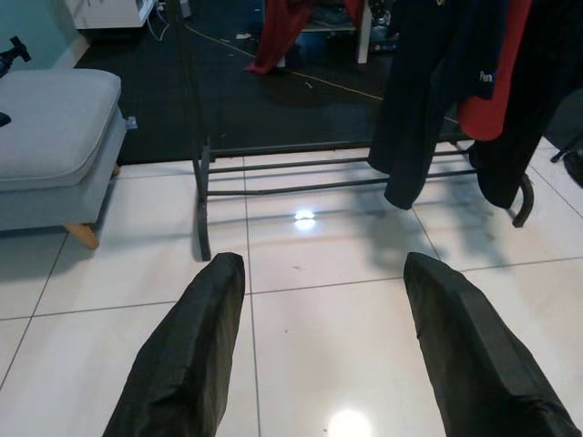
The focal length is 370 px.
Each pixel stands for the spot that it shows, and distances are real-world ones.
Between the point at [228, 366] and the point at [560, 170], how far is it?
1643 mm
what is distance of the point at [228, 366] to the camera
88 mm
Between the point at [302, 159] and the point at [386, 164], which is further from where the shot was taken?
the point at [302, 159]
Estimate how far from the lens the point at [560, 170] is.
1368 mm
The point at [194, 239] to the point at [386, 164], how far?
587 mm
How far is the point at [302, 159] to the point at [478, 82]?
753 mm
I need to know: is the point at [478, 82] over 1000 mm from the camera?
no
Tell me the distance between the camera and the point at [194, 239].
1070 mm
